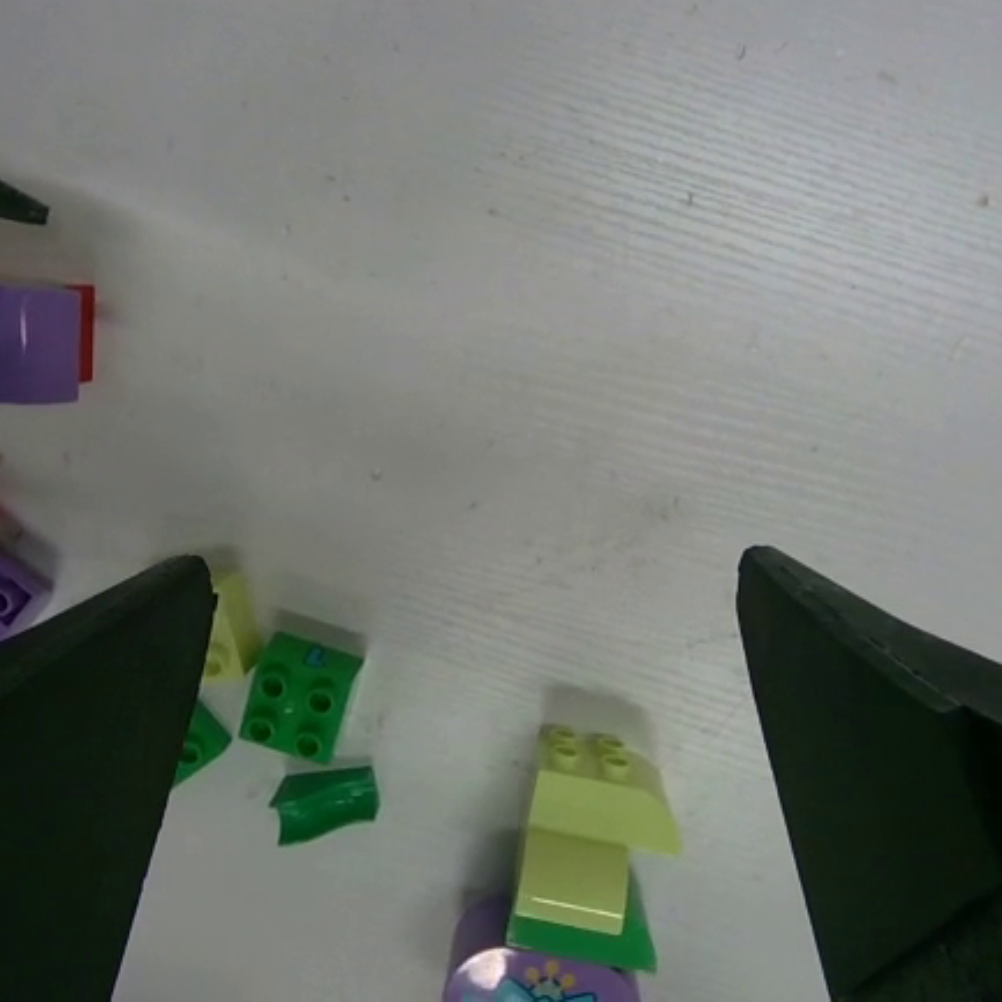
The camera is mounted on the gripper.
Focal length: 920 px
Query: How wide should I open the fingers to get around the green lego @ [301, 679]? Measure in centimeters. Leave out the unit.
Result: 3.0
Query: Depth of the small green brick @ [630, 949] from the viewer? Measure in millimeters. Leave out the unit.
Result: 277
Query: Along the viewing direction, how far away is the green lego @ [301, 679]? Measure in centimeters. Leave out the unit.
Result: 29.0
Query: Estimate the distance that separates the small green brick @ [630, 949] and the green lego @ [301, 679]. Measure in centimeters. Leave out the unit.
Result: 13.1
